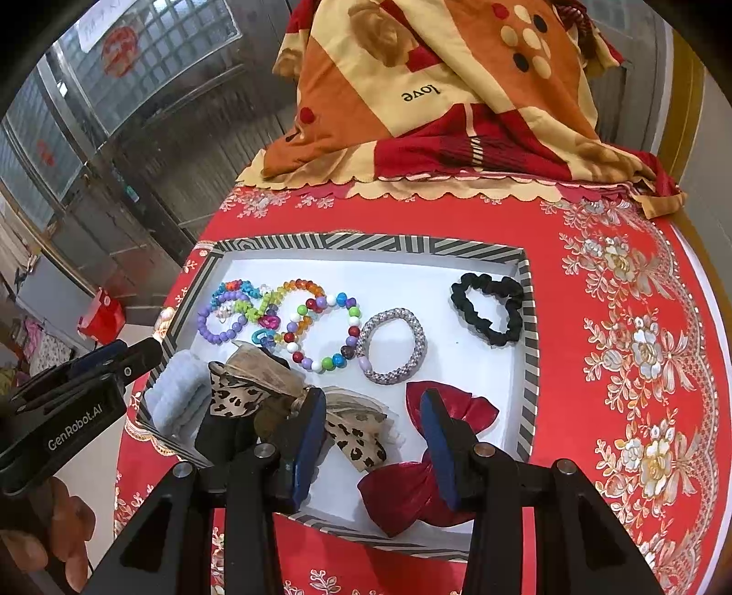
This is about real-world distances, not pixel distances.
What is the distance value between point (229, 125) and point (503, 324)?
774mm

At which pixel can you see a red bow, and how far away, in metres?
(412, 485), 0.156 metres

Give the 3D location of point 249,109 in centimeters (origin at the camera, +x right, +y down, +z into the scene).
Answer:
(-29.3, -52.9, 49.5)

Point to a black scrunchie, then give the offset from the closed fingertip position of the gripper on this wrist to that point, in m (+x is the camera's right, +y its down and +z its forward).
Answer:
[487, 308], offset (0.098, -0.050, 0.092)

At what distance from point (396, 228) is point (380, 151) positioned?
0.13m

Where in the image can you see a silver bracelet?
[392, 346]

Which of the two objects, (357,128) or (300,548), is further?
(357,128)

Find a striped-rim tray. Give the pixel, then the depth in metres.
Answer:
(366, 243), 0.249 metres

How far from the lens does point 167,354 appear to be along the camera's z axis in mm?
243

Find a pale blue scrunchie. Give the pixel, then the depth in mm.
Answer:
(179, 398), 204 mm

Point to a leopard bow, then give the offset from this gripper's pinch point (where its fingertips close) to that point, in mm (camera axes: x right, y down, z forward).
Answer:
(256,389), offset (-82, 10, 61)

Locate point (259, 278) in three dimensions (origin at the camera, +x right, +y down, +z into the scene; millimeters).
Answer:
(-122, -52, 295)

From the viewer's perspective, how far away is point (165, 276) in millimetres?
1150

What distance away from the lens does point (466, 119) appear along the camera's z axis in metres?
0.31

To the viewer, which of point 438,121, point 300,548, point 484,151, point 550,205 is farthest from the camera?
point 438,121

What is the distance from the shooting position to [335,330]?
242 mm

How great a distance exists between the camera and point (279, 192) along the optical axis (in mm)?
385

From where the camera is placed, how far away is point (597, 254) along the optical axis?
0.23 metres

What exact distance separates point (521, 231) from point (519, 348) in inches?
5.73

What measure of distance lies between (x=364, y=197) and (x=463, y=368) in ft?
0.78

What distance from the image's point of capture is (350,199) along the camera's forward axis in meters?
0.33

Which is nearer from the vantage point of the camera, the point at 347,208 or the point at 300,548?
the point at 300,548

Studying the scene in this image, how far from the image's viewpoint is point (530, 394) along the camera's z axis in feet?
0.51
